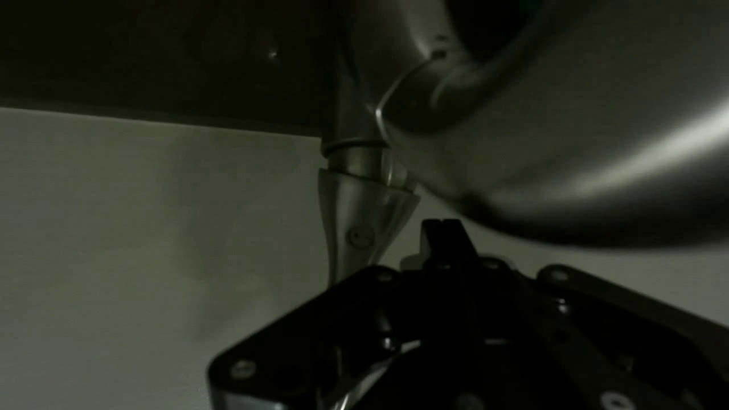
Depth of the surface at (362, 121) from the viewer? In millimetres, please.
The camera is 177 millimetres from the surface at (362, 121).
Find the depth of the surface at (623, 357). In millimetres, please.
104 millimetres.
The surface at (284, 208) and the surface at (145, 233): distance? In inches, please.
roughly 3.6 inches
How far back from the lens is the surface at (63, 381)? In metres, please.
The camera is 0.258 metres from the surface at (63, 381).
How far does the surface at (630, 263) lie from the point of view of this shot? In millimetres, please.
The surface at (630, 263) sits about 330 millimetres away.
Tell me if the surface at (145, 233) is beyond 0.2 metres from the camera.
yes
